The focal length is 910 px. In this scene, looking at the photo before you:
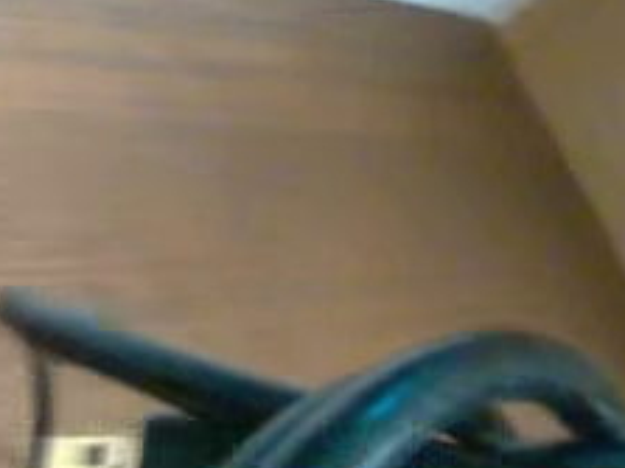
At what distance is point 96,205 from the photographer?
482 millimetres

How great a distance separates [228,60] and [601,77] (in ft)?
1.365

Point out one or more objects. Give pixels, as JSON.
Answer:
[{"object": "strand", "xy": [326, 466]}]

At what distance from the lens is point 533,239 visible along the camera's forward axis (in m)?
0.789

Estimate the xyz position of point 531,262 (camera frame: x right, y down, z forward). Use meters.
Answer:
(0.164, 0.024, 0.770)

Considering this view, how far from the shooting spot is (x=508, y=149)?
2.776 feet

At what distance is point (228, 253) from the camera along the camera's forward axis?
53.5 centimetres

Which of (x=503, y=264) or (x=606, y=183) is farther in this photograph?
(x=606, y=183)

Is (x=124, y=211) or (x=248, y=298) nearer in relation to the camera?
(x=124, y=211)

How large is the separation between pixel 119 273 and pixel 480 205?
14.62 inches

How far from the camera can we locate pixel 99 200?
48.6 cm

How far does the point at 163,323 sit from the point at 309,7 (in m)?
0.357

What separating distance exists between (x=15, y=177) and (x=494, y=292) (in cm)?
38.4

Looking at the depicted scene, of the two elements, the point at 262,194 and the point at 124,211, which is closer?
the point at 124,211

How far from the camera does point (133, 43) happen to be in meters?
0.575

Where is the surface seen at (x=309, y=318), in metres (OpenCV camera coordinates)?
(-0.004, 0.051, 0.555)

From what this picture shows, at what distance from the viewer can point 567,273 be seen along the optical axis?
79.8cm

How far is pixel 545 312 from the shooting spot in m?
0.742
